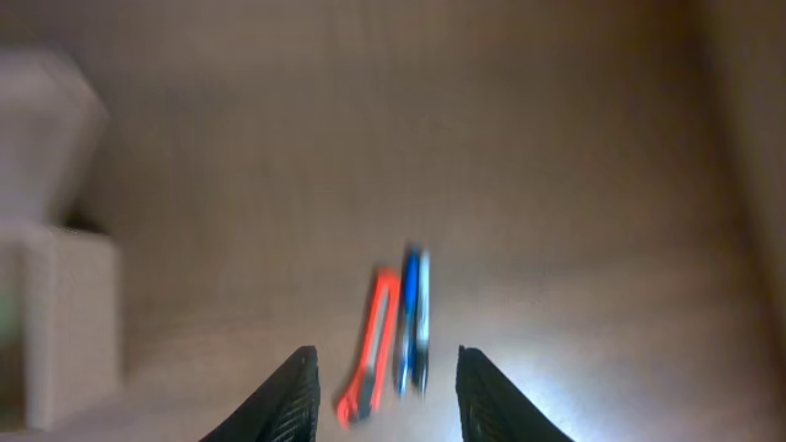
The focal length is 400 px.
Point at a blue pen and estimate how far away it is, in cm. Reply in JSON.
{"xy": [413, 259], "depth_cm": 39.3}
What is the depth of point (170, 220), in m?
0.36
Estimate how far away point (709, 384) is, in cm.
43.8
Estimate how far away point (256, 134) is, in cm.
38.5
